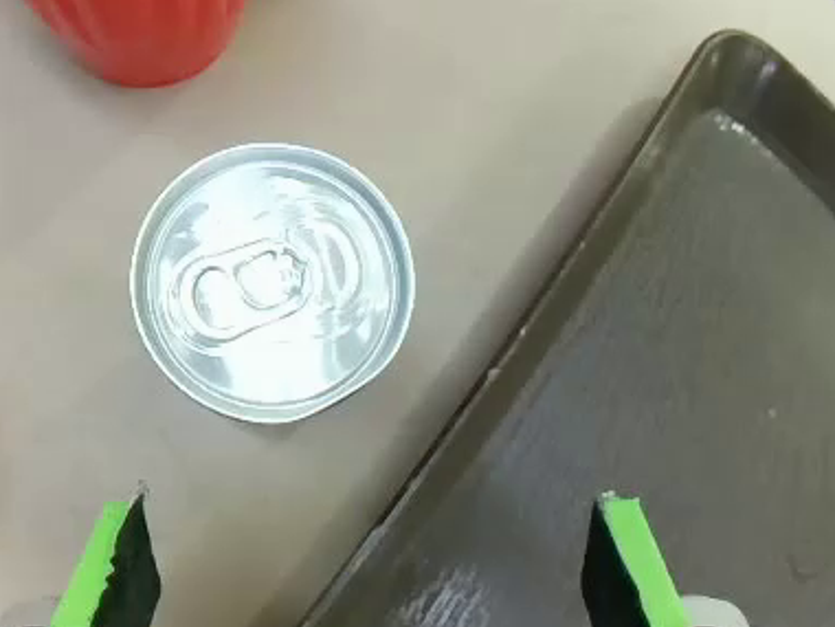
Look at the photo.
**Question:** Distance, the tray at (741, 361) to the can at (273, 282), in inches?
**Answer:** approximately 8.0 inches

**Question:** Which one is closer to the lens, the tray at (741, 361) or the can at (273, 282), in this image?
**Answer:** the can

**Question:** Does a 4.7 inches opening suffice to grasp the can at (273, 282) across its width?
**Answer:** yes

